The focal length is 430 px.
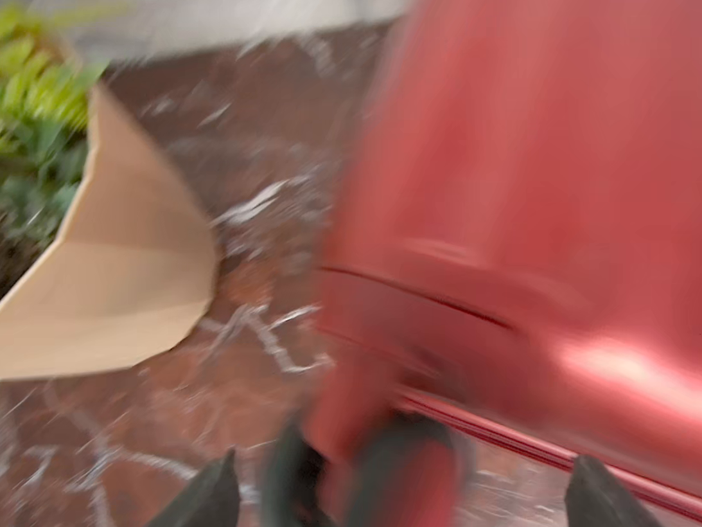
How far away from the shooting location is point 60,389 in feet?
1.34

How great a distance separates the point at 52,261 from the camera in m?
0.22

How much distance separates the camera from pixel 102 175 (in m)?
0.24

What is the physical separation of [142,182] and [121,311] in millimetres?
75

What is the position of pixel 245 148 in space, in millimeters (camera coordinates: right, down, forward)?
(-102, -109, 441)

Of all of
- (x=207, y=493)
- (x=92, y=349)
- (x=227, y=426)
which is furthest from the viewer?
(x=227, y=426)

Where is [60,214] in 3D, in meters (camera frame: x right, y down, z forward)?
(-0.175, -0.029, 0.286)

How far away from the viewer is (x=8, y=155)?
0.25 metres

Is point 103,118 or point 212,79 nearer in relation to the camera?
point 103,118

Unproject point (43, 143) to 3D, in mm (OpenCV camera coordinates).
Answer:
(-167, -63, 257)

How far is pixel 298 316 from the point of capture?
0.38 metres

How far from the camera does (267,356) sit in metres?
0.38

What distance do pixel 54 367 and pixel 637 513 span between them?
1.035 ft

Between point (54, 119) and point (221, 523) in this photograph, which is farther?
point (54, 119)

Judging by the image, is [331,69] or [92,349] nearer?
[92,349]

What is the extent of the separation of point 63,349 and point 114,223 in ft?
0.25

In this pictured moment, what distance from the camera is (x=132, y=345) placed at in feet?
1.09

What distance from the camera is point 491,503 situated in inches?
12.35

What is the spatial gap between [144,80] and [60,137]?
0.878ft

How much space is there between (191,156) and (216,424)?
241 mm

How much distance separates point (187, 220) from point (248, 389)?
0.451 ft

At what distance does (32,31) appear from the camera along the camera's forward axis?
0.705ft

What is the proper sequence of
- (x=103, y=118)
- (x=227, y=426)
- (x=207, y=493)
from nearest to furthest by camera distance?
(x=207, y=493)
(x=103, y=118)
(x=227, y=426)
